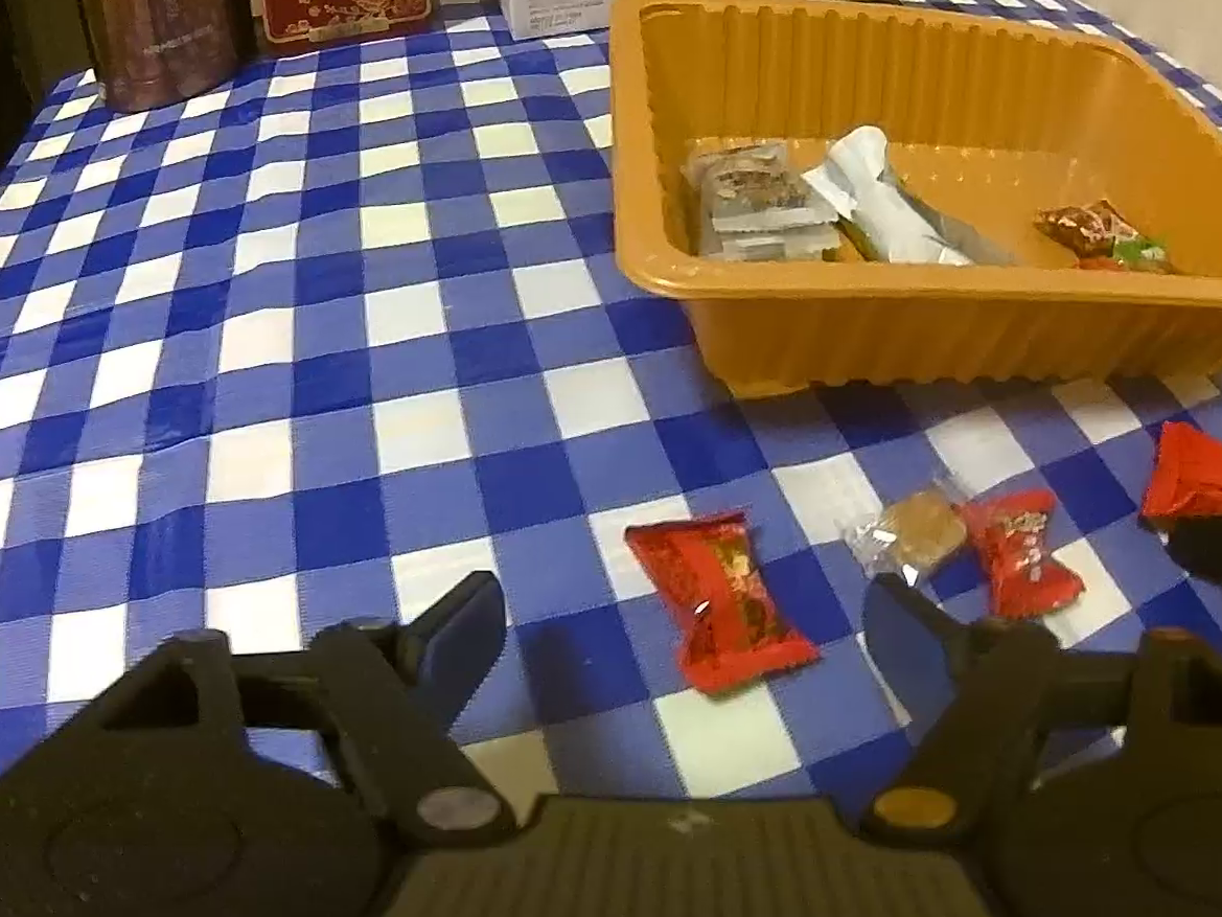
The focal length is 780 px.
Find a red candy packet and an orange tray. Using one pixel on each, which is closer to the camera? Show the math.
Red candy packet: at (699, 563), depth ≈ 18.3 cm
Orange tray: at (1008, 123), depth ≈ 35.8 cm
Comparison: 18.3 < 35.8
Closer: red candy packet
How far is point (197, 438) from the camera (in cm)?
21.2
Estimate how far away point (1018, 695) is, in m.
0.08
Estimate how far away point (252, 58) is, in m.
0.40
